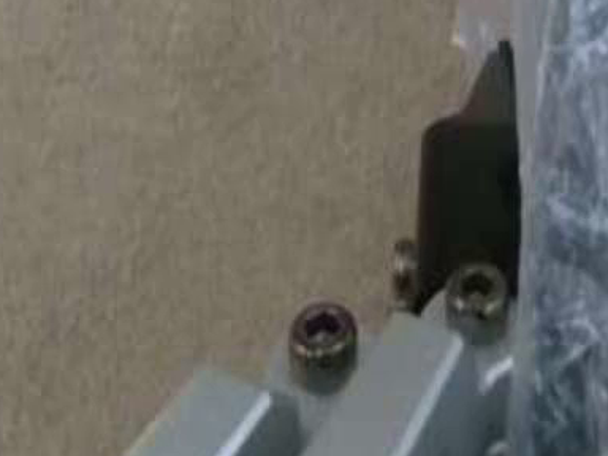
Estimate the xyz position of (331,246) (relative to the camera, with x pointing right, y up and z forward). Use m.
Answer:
(0.015, -0.006, 0.375)

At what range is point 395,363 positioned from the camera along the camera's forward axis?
3.50 inches

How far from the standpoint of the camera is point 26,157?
15.54 inches

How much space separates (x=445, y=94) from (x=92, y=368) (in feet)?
0.621

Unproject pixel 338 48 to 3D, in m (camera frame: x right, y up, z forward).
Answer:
(0.018, 0.068, 0.391)

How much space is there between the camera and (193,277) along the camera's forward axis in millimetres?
381

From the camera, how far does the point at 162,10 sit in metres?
0.403

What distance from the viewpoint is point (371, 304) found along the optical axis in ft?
1.203

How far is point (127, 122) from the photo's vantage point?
15.52 inches

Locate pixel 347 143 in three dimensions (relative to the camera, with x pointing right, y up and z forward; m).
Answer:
(0.023, 0.031, 0.382)

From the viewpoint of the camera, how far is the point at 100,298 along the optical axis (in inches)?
15.08

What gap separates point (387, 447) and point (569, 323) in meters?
0.027

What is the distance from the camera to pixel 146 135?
0.392m

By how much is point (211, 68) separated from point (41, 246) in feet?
0.321

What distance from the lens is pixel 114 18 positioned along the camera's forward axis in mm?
404

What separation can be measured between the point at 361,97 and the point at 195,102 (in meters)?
0.081

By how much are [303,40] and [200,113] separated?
2.24 inches

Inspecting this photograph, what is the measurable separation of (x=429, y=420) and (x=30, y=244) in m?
0.335
